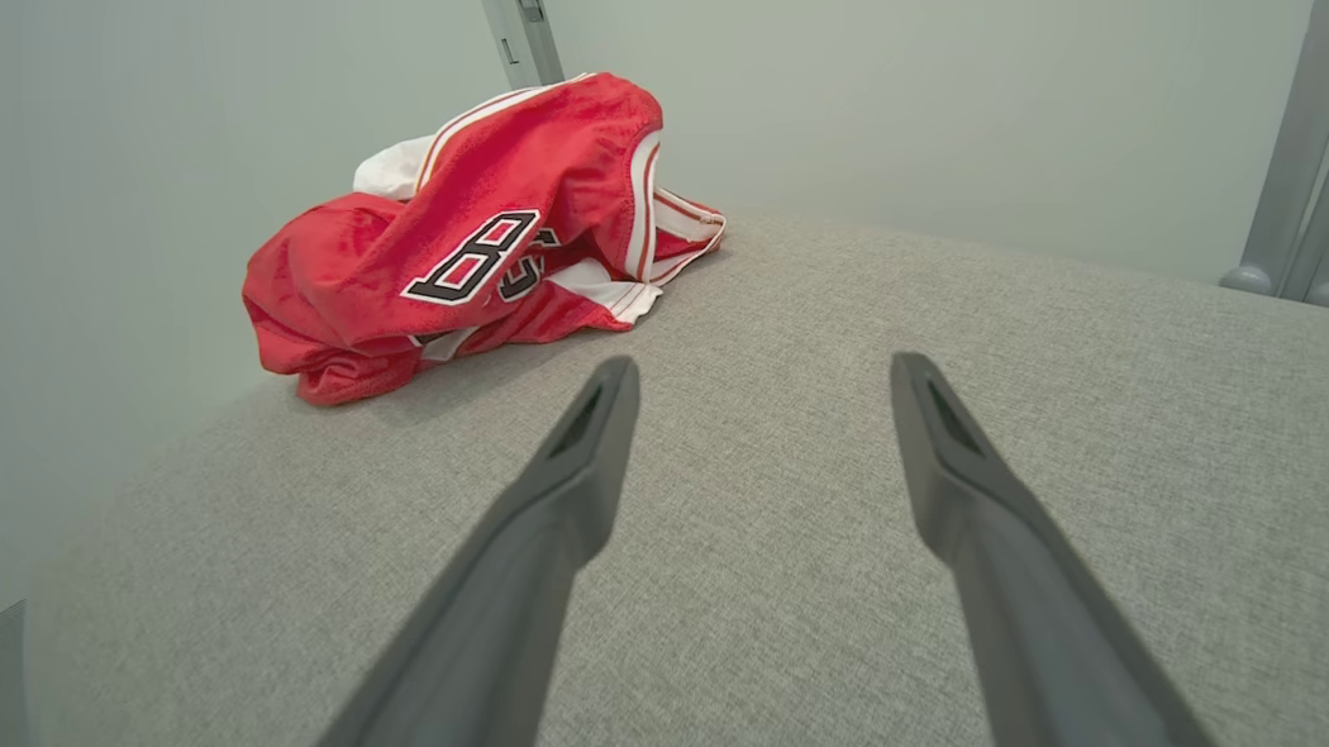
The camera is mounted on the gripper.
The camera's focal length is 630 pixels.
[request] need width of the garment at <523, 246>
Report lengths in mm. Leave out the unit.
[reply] 124
